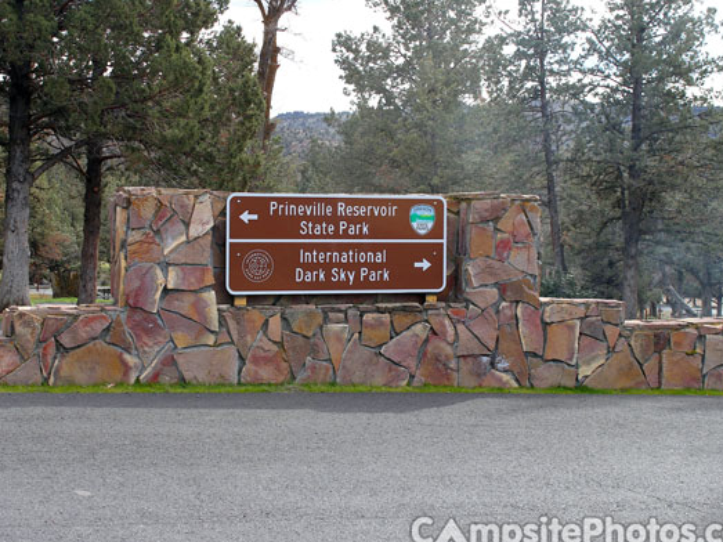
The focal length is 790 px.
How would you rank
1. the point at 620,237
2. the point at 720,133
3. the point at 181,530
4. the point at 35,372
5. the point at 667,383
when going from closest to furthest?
the point at 181,530 → the point at 35,372 → the point at 667,383 → the point at 720,133 → the point at 620,237

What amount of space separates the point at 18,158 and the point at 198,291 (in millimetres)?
12179

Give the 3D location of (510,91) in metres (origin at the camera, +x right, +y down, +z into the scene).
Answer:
(6.13, -7.37, 32.88)

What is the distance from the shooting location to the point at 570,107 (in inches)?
1228

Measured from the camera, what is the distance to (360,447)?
6087 mm

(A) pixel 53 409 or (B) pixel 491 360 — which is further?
(B) pixel 491 360

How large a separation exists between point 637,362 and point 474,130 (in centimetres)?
2027

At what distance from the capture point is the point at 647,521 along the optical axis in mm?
4654

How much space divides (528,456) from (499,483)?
0.79 metres

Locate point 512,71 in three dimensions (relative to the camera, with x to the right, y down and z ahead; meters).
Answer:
(6.12, -8.14, 32.51)

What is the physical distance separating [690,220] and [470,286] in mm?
22599

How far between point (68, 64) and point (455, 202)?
10.5 meters

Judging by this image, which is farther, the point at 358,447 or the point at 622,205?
the point at 622,205

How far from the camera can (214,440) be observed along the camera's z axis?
20.0ft

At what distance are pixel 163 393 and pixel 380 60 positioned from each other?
24.6 m

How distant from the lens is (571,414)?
765 centimetres

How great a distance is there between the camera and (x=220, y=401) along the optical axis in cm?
757

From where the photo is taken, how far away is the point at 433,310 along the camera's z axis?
8.96 m

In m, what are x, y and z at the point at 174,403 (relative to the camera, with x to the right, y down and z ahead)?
(-1.77, 1.25, 7.42)

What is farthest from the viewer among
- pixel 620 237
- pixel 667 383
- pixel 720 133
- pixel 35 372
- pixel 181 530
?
pixel 620 237

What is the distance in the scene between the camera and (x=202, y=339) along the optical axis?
8.38 metres

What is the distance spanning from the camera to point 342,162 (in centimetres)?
3030

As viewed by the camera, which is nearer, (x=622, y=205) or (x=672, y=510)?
(x=672, y=510)
